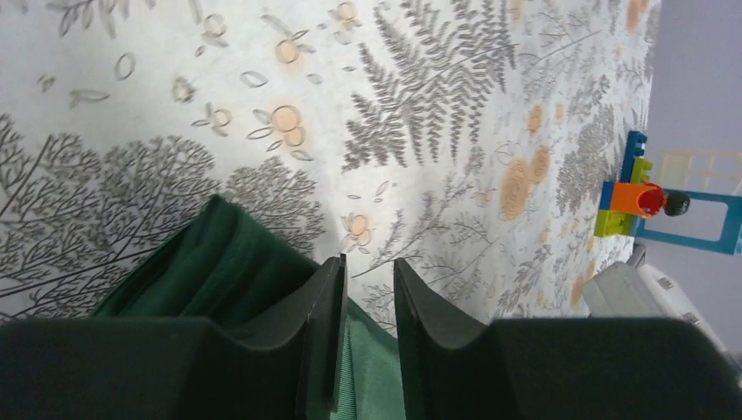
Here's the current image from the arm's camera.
1. tool tip to the cloth at <408, 127>, distance please
1) 1.5 in
2) 3.0 in
2)
